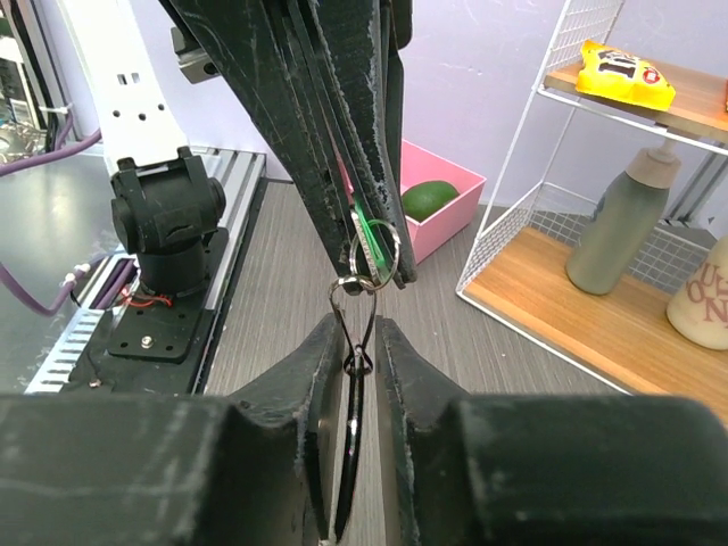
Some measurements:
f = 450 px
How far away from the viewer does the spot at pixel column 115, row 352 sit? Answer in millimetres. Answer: I'd say 393 mm.
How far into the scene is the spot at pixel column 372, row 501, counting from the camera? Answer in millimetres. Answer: Approximately 333 mm.
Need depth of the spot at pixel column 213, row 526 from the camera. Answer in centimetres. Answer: That's 4 cm.
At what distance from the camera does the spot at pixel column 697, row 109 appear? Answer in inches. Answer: Roughly 13 in from the viewpoint.
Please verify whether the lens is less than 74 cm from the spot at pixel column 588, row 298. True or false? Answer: true
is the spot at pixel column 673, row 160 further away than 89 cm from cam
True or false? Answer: false
